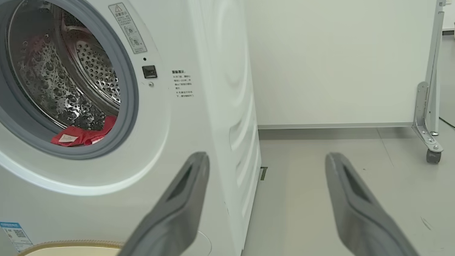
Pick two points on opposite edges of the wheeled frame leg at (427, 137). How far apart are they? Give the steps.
Physical size ≈ 23.7 cm
Opposite edges: (417, 90), (433, 163)
Size in pixels = √((433 - 417)² + (163 - 90)²) = 75 px
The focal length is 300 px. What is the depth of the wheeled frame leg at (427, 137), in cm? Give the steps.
Distance = focal length × physical size / size in pixels = 300 × 23.7 / 75 = 94.8 cm
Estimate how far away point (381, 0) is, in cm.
83.7
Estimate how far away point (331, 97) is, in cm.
100.5
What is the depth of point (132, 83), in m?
0.49
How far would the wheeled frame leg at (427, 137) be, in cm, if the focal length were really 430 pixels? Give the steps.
Distance = focal length × physical size / size in pixels = 430 × 23.7 / 75 = 135.9 cm
